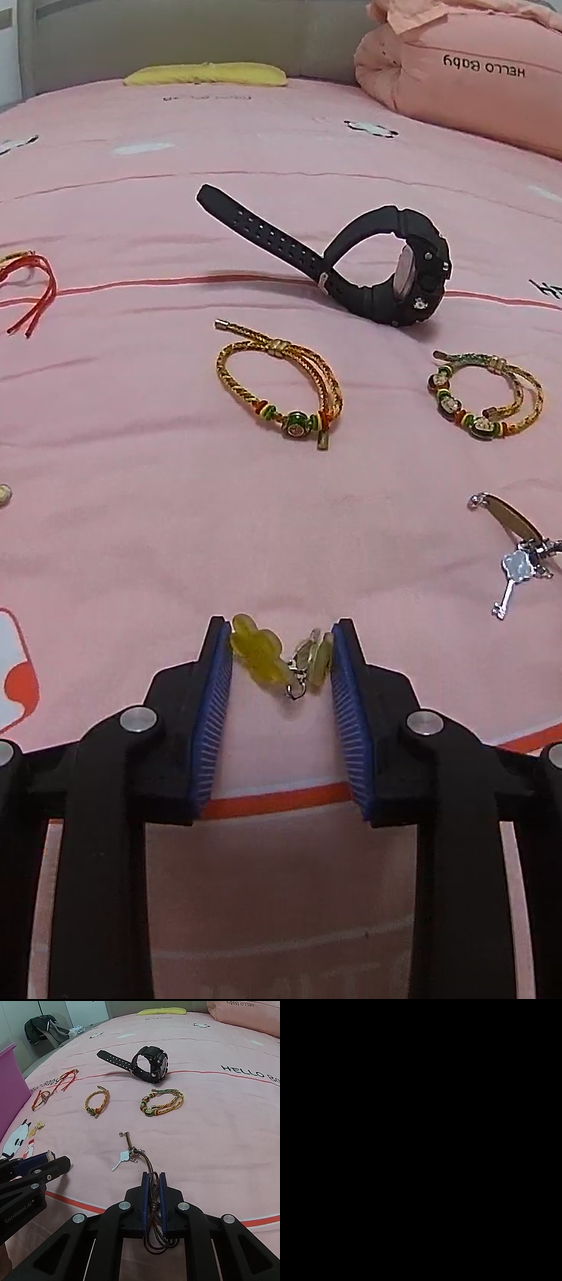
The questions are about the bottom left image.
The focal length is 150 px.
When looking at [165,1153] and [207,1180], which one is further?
[165,1153]

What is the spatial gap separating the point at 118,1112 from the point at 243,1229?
0.609ft

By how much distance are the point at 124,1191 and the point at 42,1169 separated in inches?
3.20

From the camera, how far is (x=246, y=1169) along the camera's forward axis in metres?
0.112

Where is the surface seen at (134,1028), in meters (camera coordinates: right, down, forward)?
(-0.048, -0.609, 0.612)

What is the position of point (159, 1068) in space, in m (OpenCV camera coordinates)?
(0.029, -0.115, 0.207)

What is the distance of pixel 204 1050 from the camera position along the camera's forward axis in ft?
0.973

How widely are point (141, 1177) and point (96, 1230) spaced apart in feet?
0.245

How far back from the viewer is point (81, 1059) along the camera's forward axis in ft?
1.298

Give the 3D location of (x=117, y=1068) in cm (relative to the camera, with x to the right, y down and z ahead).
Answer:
(-5.1, -15.9, 28.8)

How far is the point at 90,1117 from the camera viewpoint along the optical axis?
19.9cm

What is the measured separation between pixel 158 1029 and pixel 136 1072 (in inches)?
17.77

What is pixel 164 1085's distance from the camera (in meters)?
0.218

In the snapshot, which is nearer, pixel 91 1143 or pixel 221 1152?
pixel 221 1152

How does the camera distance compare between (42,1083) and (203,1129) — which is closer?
(203,1129)

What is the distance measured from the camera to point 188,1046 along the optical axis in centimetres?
32.4

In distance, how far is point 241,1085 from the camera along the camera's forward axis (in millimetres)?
191

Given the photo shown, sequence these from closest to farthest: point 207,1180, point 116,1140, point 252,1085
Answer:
point 207,1180 < point 116,1140 < point 252,1085

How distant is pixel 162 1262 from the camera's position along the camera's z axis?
8.3 centimetres

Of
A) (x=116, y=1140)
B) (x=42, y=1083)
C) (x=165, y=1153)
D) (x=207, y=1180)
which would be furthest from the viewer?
(x=42, y=1083)

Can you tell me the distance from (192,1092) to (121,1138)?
12.1cm

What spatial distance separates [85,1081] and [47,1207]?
256 millimetres

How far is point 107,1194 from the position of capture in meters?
0.128
